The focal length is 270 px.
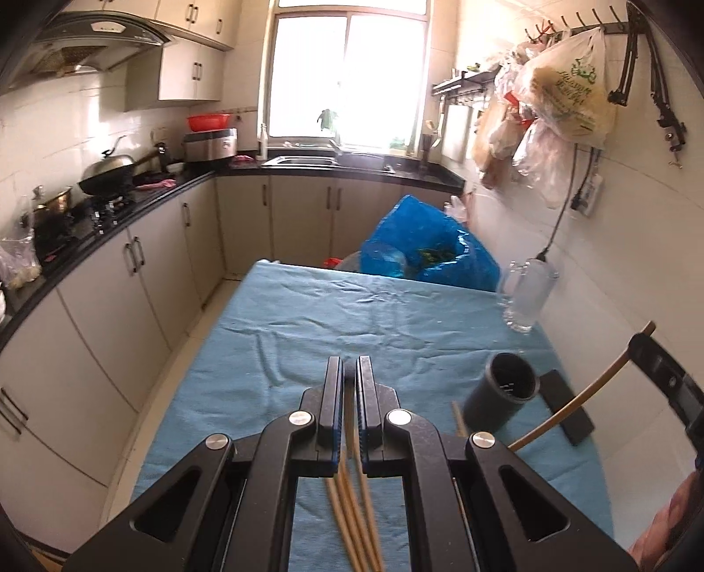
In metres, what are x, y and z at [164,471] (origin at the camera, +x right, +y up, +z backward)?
(-0.230, -0.219, -0.221)

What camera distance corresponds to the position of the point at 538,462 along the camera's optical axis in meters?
0.273

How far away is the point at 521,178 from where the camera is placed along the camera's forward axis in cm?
76.7

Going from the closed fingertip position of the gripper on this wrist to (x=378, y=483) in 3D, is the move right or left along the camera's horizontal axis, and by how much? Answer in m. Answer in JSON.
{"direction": "right", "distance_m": 0.035}

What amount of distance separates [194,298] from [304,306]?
3.795 feet

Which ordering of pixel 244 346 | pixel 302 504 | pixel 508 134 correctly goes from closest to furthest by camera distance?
pixel 302 504
pixel 244 346
pixel 508 134

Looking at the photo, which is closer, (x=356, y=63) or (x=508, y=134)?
(x=508, y=134)

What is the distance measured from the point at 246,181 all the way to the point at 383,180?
0.772 metres

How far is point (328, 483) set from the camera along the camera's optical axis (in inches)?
10.21

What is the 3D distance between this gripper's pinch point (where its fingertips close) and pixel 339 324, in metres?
0.360

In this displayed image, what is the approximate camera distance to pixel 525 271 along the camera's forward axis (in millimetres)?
479

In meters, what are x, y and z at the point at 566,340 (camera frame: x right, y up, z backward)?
(0.580, -0.123, -0.546)

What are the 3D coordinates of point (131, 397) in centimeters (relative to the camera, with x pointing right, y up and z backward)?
(-91.2, -43.0, -79.3)

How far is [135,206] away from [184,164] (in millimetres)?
657

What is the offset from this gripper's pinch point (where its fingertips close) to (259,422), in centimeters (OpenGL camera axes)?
(-11.8, -13.4, -18.4)

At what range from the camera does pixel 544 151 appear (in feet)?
1.735

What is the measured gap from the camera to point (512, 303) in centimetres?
52.5

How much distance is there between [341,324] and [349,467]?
0.859ft

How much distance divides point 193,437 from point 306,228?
1392 millimetres

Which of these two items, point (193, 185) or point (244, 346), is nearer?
point (244, 346)

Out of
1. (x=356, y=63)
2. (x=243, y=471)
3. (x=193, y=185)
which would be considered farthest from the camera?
(x=356, y=63)

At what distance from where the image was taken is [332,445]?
7.2cm

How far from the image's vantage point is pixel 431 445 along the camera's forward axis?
6.6 cm

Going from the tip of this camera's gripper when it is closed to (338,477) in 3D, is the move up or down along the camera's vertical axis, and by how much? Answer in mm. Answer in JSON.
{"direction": "down", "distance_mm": 181}

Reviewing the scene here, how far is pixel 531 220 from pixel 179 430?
105.3 cm

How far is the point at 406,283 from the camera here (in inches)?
24.60

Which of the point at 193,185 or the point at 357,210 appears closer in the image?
the point at 193,185
